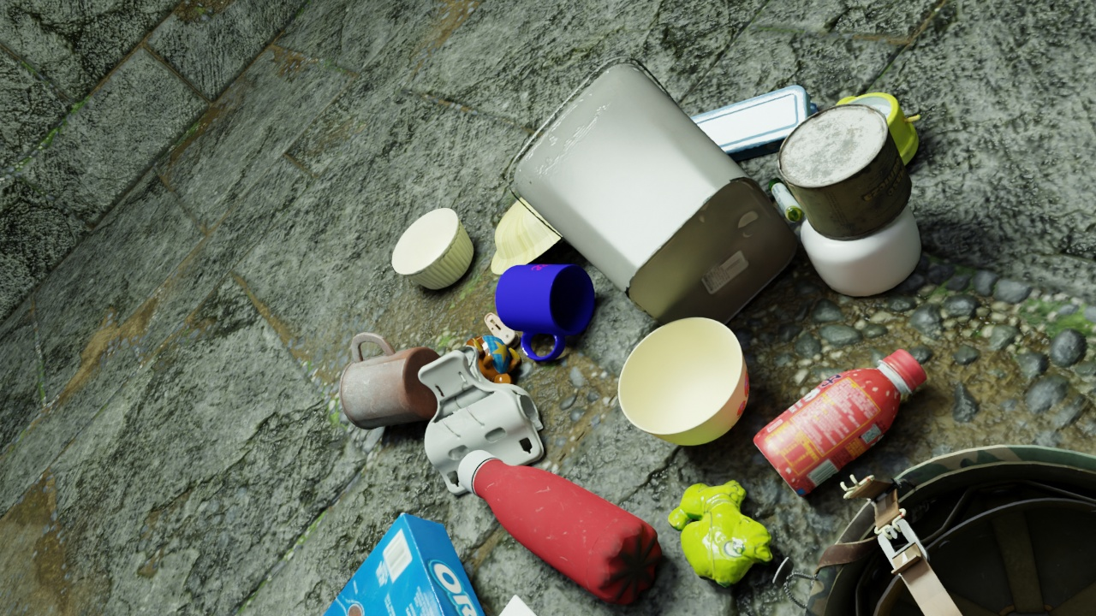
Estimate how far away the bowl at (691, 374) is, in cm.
70.9
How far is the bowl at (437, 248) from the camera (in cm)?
110.1
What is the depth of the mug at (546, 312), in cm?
89.8
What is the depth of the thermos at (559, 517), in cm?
72.9
